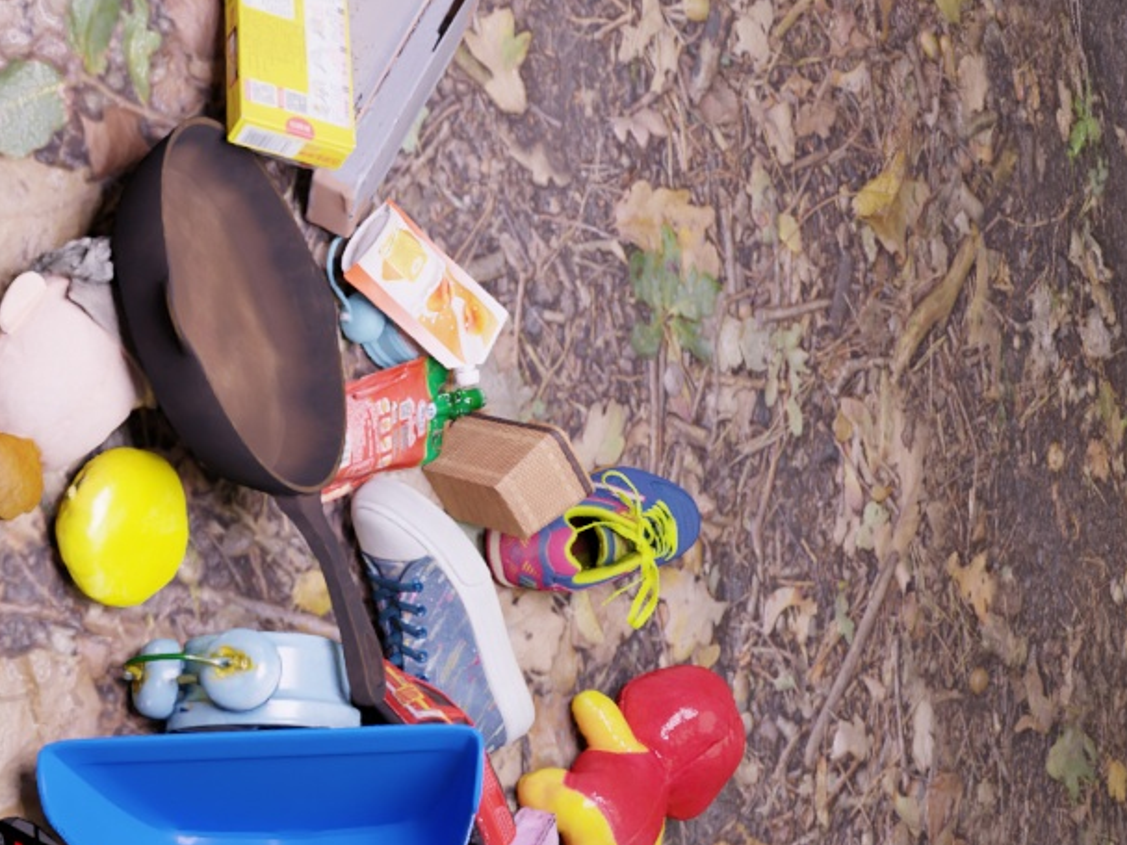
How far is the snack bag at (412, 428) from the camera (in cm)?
114.6
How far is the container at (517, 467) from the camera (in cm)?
119.2
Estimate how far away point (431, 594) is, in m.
1.11
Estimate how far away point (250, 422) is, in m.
0.98
